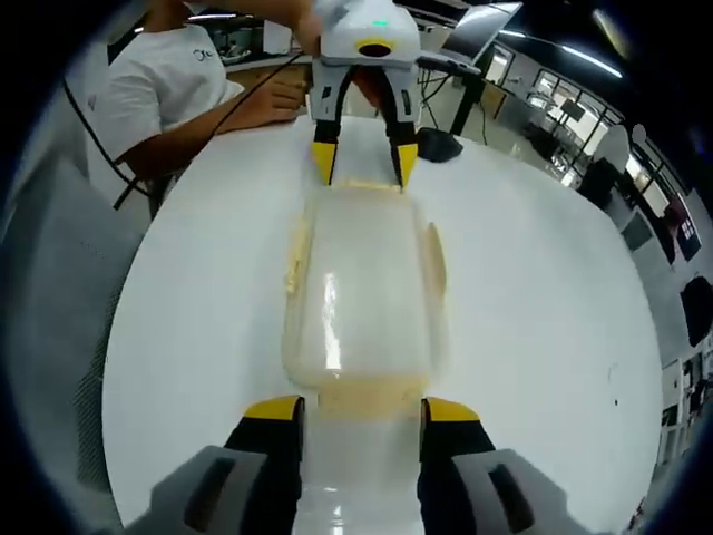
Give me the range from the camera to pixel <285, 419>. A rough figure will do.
From the look of it, pixel <285, 419> is 81mm from the camera.
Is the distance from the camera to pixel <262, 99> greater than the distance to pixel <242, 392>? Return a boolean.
True
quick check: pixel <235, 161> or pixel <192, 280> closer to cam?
Looking at pixel <235, 161> and pixel <192, 280>, the camera sits closer to pixel <192, 280>.
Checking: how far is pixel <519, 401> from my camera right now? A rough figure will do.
The range from the camera to pixel <519, 401> is 142mm.
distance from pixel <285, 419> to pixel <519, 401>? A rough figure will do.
Taking depth into account, pixel <285, 419> and pixel <519, 401> are 179mm apart.
